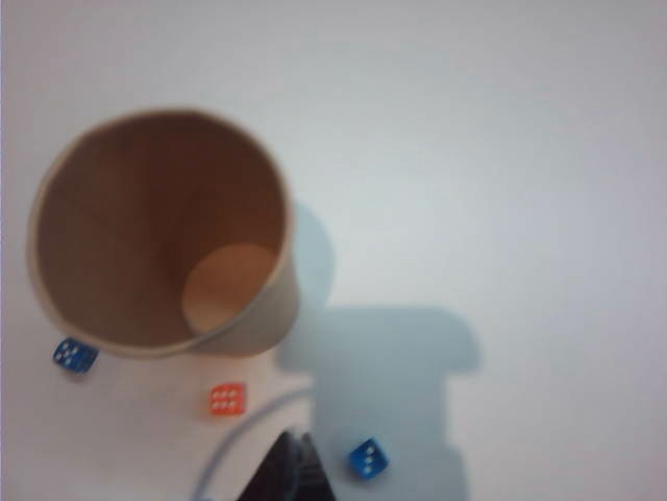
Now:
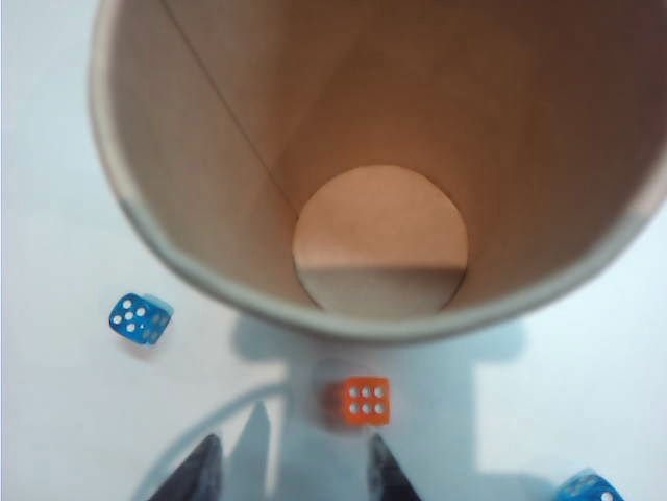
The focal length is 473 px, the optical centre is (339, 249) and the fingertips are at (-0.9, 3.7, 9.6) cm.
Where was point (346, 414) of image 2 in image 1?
[211, 410]
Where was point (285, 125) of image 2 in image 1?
[159, 234]
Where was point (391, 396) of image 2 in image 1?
[246, 397]
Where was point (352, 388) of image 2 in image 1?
[215, 393]
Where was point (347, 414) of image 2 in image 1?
[212, 412]
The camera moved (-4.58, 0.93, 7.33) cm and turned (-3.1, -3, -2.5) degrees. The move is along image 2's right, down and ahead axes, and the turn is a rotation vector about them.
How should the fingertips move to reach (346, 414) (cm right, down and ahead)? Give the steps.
Match in image 1: (211, 410)
Lens distortion: small
With the camera's turn undone = (211, 410) rotated by (3.1, 3, 2.5) degrees = (233, 375)
Disparity in x = 233 - 346 = -113 px
Pixels from centre = 233 - 339 = -106 px
Depth = (focal length * move right - pixels from centre * move ahead) / disparity = (473 * (-4.58) - (-106) * 7.33) / (-113) = (-2166.34 - (-776.98)) / (-113) = -1389.36 / (-113) = 12.3 cm
Right of the camera = (x - centre x) * depth / focal length = (346 - 339) * 12.3 / 473 = 0.2 cm
Down from the camera = (y - centre y) * depth / focal length = (414 - 249) * 12.3 / 473 = 4.3 cm
Offset = (right, down, depth) - fingertips = (0.2, 4.3, 12.3) - (-0.9, 3.7, 9.6) = (1.1, 0.6, 2.7) cm
Between the fingers? no
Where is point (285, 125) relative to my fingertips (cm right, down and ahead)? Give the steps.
Match in image 1: (159, 234)
Lens distortion: small
With the camera's turn undone = (159, 234) rotated by (3.1, 3, 2.5) degrees = (188, 202)
Disparity in x = 188 - 285 = -97 px
Pixels from centre = 188 - 339 = -151 px
Depth = (focal length * move right - pixels from centre * move ahead) / disparity = (473 * (-4.58) - (-151) * 7.33) / (-97) = (-2166.34 - (-1106.83)) / (-97) = -1059.51 / (-97) = 10.9 cm
Right of the camera = (x - centre x) * depth / focal length = (285 - 339) * 10.9 / 473 = -1.2 cm
Down from the camera = (y - centre y) * depth / focal length = (125 - 249) * 10.9 / 473 = -2.9 cm
Offset = (right, down, depth) - fingertips = (-1.2, -2.9, 10.9) - (-0.9, 3.7, 9.6) = (-0.3, -6.6, 1.3) cm
Between the fingers? no
